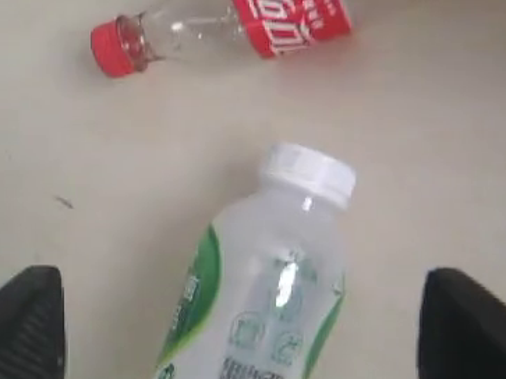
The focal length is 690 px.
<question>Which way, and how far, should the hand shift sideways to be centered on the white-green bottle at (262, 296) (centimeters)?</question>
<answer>0.8 centimetres right</answer>
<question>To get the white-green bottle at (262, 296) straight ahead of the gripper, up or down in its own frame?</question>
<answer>down</answer>
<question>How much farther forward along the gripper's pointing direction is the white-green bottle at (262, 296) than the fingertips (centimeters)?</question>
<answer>~11.5 centimetres</answer>
